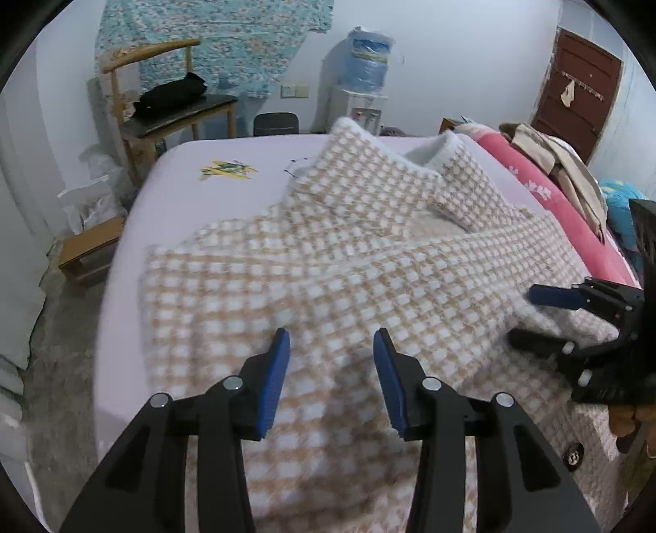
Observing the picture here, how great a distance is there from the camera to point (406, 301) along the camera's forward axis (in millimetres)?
164

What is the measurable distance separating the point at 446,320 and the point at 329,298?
8.3 cm

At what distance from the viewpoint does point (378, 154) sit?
0.726 ft

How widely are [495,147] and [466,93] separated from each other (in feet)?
5.223

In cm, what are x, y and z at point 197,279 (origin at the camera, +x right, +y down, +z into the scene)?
(-7.9, 0.2, 13.9)

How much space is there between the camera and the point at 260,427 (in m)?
0.066

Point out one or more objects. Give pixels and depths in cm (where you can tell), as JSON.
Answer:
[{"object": "dark button", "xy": [572, 455]}, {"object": "bed", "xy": [171, 193], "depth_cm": 22.3}, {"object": "checked coat", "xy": [369, 262], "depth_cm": 17.8}, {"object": "wooden chair", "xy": [179, 117], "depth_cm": 58.5}]

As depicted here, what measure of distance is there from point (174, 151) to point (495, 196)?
0.430 metres

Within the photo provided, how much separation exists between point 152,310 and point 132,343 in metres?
0.038

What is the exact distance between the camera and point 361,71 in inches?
40.70

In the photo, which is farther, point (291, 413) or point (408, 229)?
point (408, 229)

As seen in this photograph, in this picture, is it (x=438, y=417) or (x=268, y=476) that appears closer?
(x=438, y=417)

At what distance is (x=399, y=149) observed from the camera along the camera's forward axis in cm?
35.6

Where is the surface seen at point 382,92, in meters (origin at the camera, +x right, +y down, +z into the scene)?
(0.332, -1.120, 1.221)

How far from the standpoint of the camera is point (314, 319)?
149 millimetres

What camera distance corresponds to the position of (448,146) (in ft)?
0.766

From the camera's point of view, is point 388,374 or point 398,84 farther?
point 398,84

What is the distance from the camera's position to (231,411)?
0.068 metres
